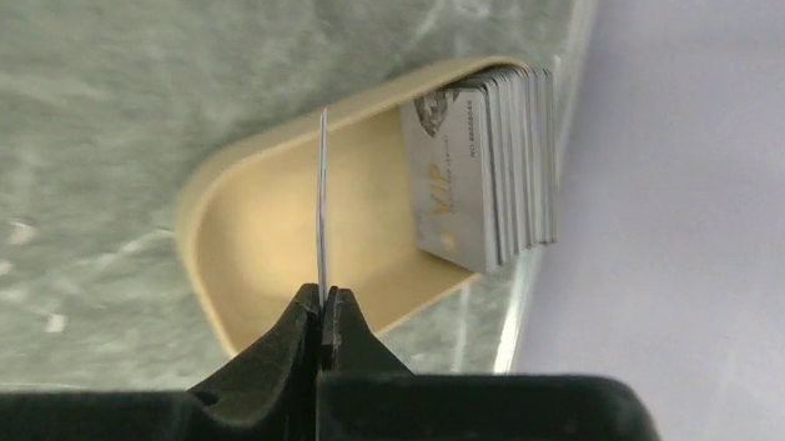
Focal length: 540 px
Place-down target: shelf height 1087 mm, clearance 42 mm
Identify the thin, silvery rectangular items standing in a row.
They are a stack of VIP cards.
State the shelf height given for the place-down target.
The shelf height is 1087 mm.
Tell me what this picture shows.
A dark gripper is above a tan tray with a stack of silvery VIP cards at one end, resting on a mottled grey surface.
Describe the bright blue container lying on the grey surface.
It's tan, not blue.
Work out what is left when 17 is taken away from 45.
28
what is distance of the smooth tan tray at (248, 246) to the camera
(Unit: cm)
25.3 cm.
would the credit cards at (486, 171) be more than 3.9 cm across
Yep.
